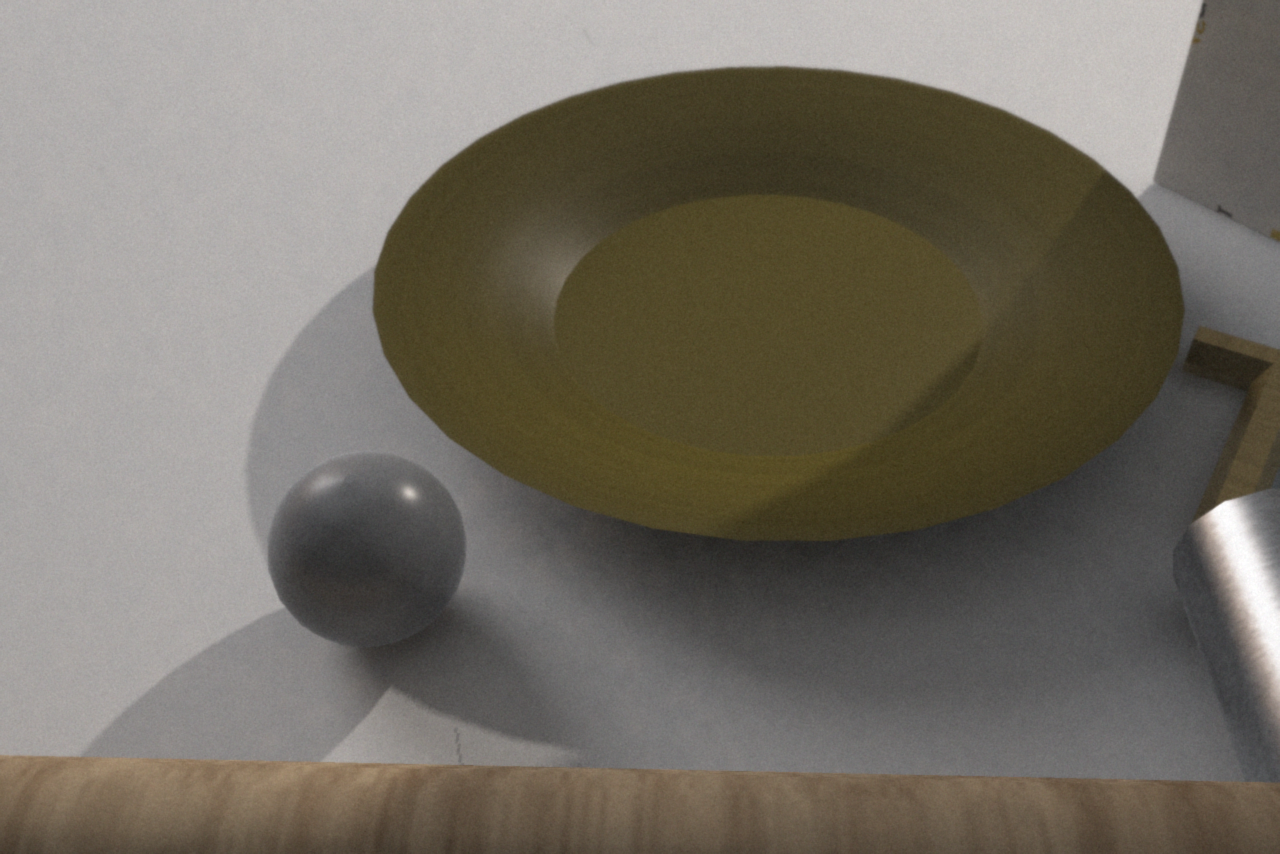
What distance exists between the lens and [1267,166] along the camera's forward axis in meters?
0.27

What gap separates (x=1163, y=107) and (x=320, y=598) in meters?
0.25

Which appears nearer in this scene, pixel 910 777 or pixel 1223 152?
pixel 910 777

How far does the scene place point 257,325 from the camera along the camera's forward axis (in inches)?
10.36

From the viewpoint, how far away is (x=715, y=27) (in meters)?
0.36

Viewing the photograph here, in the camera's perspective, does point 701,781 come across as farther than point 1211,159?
No

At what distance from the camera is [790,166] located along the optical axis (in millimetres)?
288

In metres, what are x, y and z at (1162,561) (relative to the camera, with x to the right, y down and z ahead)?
(0.086, 0.022, 0.207)

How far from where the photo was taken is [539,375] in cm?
23.6

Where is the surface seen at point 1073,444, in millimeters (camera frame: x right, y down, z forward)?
(70, 3, 202)

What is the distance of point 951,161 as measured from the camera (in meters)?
0.28

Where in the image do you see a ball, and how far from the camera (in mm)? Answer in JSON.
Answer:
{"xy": [366, 548], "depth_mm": 180}

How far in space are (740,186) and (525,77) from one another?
0.09 metres

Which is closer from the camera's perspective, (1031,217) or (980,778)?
(980,778)

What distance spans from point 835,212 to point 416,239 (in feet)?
0.31

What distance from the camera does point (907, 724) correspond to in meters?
0.18

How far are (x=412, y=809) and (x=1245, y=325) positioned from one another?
192 millimetres

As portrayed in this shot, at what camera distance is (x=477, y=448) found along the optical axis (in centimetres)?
20.5
